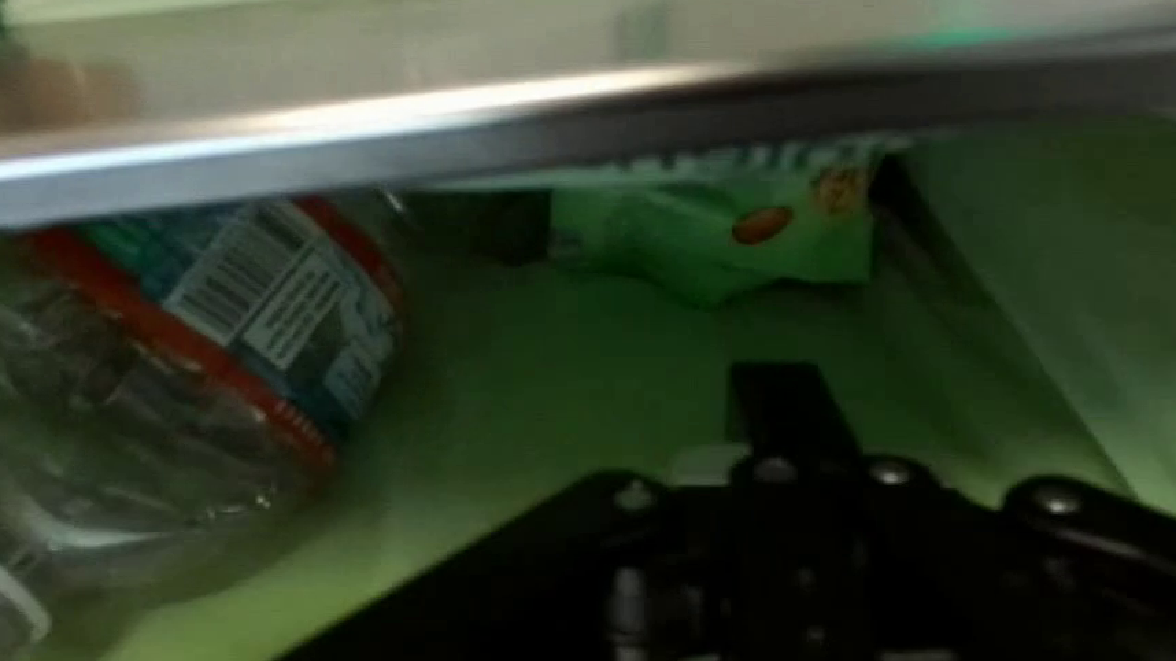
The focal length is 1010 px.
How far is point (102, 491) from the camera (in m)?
0.17
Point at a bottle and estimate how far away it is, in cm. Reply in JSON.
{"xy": [178, 346], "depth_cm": 17.9}
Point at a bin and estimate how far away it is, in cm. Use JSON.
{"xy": [1147, 318], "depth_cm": 15.3}
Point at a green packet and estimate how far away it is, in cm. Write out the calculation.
Position in the image: (727, 236)
Endpoints: (550, 253), (866, 205)
Apparent size = sqrt((866 - 550)**2 + (253 - 205)**2) = 320 px
True size ~ 8.1 cm
Distance from the camera = focal length * true size / apparent size = 1010 * 8.1 / 320 = 25.6 cm
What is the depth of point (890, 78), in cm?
8.8
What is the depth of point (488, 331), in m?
0.24
